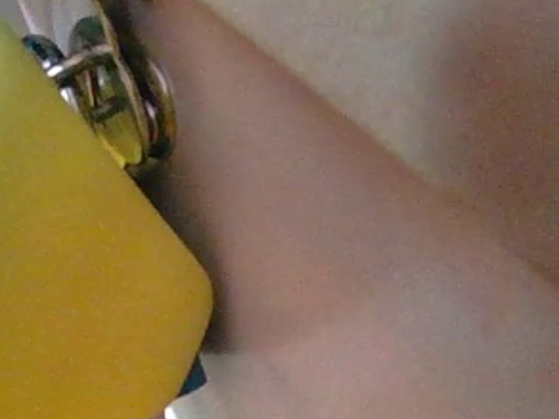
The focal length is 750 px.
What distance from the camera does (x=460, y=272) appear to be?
2.00 inches

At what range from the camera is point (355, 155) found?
5.5cm

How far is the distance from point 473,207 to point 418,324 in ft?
0.035

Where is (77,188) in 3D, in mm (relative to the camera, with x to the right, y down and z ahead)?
(-16, -2, 59)

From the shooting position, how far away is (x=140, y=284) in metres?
0.067

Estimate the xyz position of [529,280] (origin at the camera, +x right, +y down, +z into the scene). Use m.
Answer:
(0.015, 0.004, 0.048)

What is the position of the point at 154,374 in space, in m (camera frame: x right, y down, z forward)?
(-0.012, 0.016, 0.072)

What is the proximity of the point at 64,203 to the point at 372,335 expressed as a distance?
26mm

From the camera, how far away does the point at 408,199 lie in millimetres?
52

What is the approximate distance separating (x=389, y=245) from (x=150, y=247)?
0.91 inches

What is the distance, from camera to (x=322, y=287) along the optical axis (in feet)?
0.205

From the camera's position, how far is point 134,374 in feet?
0.226

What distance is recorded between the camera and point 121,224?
6.4 centimetres

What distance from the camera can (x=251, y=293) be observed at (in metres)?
0.071

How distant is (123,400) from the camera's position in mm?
69
